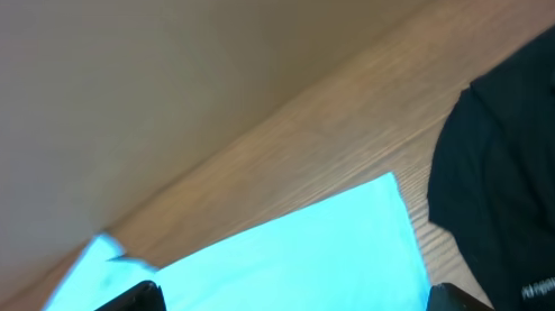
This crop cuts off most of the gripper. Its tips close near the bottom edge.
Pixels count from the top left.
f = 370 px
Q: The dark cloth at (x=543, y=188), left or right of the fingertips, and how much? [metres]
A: Right 0.288 metres
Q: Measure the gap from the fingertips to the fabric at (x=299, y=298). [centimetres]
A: 42.2 centimetres
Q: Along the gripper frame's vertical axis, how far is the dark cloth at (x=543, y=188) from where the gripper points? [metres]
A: Down 0.125 metres
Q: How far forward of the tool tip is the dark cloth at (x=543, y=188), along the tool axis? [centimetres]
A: 30.4 centimetres
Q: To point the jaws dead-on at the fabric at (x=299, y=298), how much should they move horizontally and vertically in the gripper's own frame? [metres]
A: Right 0.004 metres, down 0.293 metres
